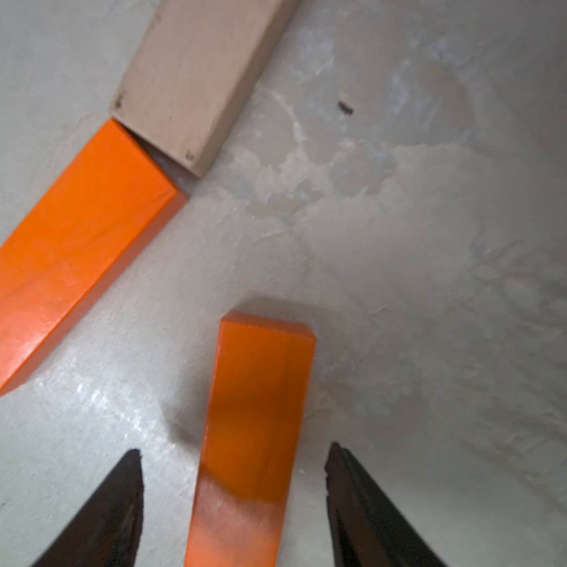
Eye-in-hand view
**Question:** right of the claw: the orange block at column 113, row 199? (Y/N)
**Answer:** N

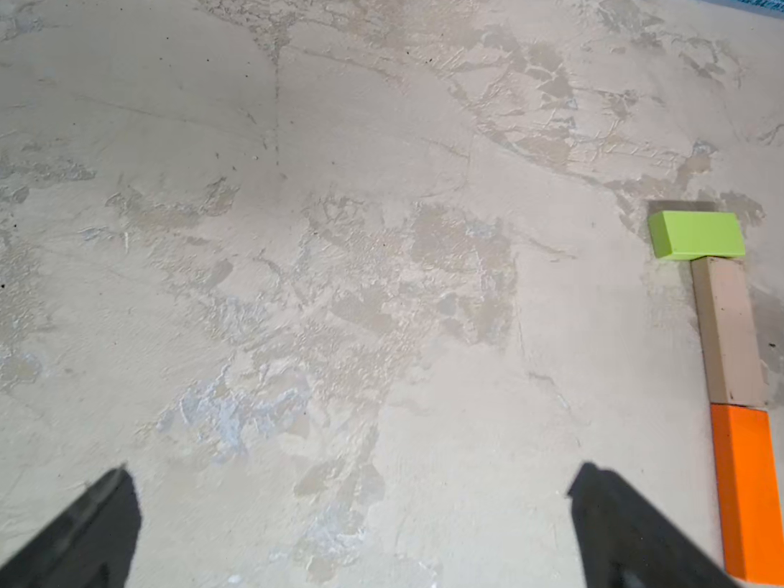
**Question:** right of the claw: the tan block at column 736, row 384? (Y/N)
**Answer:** Y

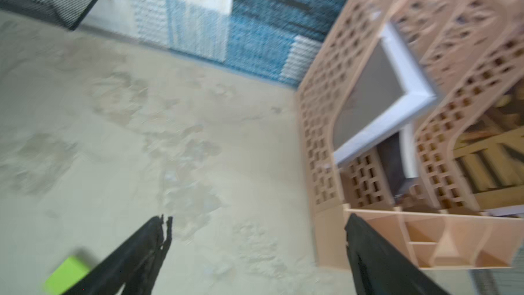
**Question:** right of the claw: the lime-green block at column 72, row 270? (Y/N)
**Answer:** N

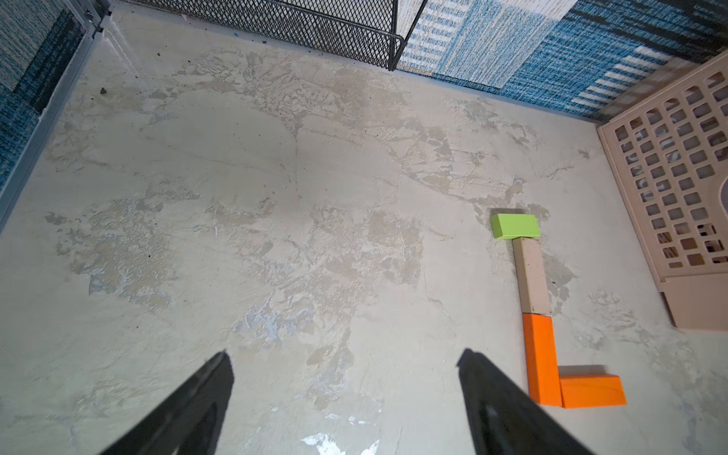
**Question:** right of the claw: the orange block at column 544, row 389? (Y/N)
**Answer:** Y

